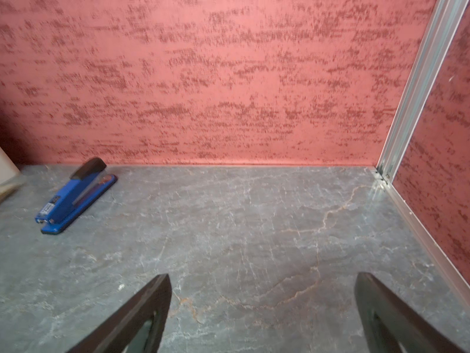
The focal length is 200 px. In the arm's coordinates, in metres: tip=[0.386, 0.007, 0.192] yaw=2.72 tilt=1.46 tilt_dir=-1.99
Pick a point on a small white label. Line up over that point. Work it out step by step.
Small white label: pixel (47, 209)
Spot straight below the gripper: below the image
Offset right in the image ≈ -0.367 m
Offset up in the image ≈ 0.196 m
Image right, in the arm's axes = (cos(yaw), sin(yaw)) = (cos(2.72), sin(2.72)) = (-0.912, 0.409)
Image up, in the arm's axes = (-sin(yaw), cos(yaw)) = (-0.409, -0.912)
Move = offset right × image right + offset up × image up = -0.367 × (-0.912, 0.409) + 0.196 × (-0.409, -0.912) = (0.255, -0.329) m
New position = tip + move = (0.386, 0.007) + (0.255, -0.329) = (0.641, -0.322) m
Distance to move = √(0.255² + (-0.329)²) = 0.416 m
Lined up to begin with (within 0.02 m)? 0.416 ≥ 0.02, so no
